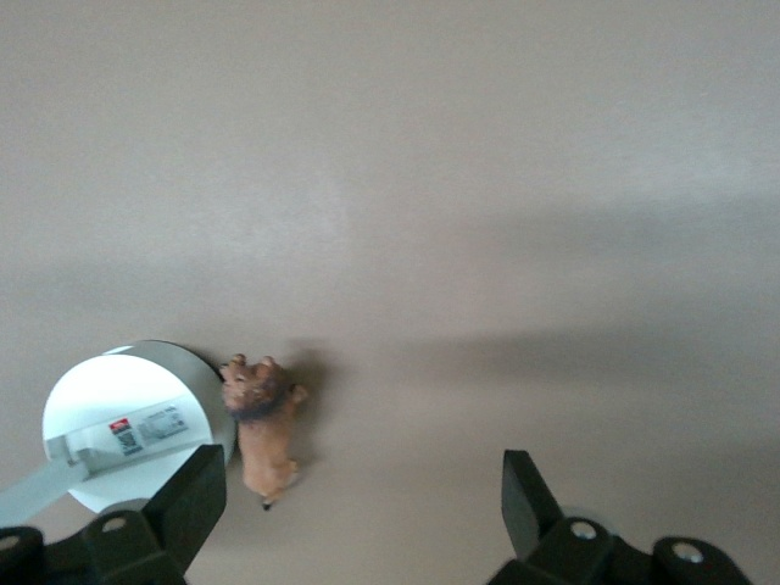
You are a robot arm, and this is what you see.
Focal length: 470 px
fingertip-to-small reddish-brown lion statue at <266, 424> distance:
121 mm.
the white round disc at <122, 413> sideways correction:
169 mm left.
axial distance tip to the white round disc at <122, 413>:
143 mm.
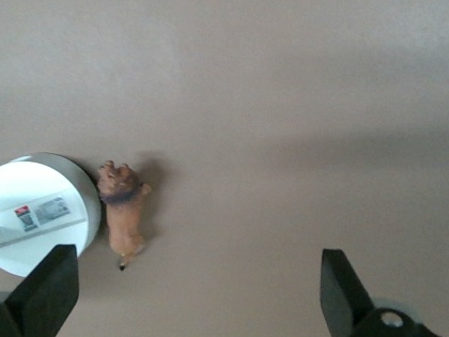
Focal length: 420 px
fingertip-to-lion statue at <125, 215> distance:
221 mm.
